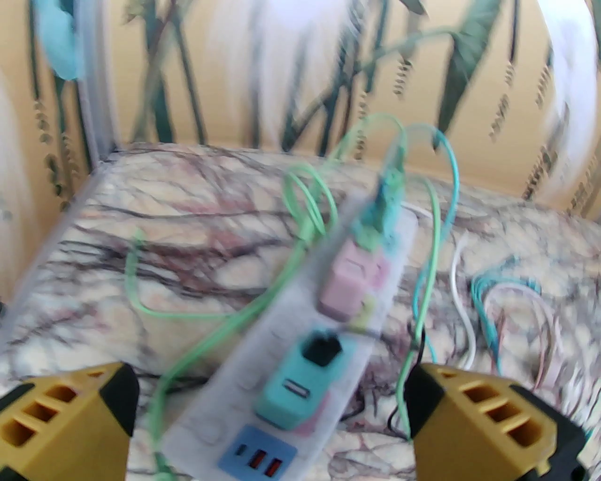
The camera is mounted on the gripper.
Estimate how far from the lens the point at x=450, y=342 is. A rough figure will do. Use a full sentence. The point at x=450, y=342 has a depth from the camera of 9 inches.
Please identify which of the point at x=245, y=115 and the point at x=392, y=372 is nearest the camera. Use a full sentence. Of the two, the point at x=245, y=115 and the point at x=392, y=372, the one nearest the camera is the point at x=392, y=372.
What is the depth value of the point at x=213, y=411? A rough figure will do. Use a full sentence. In this image, the depth of the point at x=213, y=411 is roughly 6 inches.
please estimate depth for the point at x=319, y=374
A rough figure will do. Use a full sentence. Looking through the camera, the point at x=319, y=374 is about 5 inches away.
